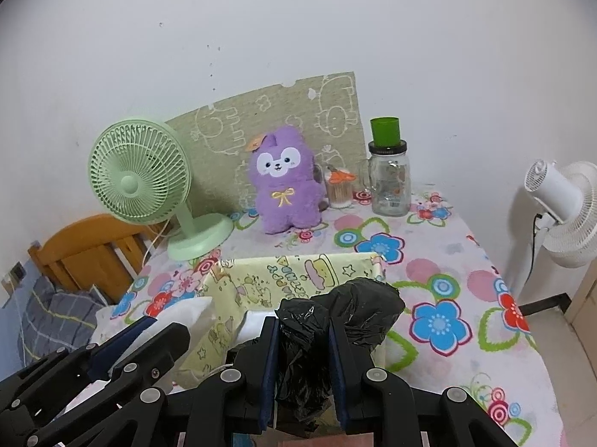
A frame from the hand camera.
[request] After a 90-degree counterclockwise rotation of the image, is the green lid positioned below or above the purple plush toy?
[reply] above
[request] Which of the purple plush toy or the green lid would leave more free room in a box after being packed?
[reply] the green lid
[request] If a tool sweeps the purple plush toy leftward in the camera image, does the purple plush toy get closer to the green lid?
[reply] no
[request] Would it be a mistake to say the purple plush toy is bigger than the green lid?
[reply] no
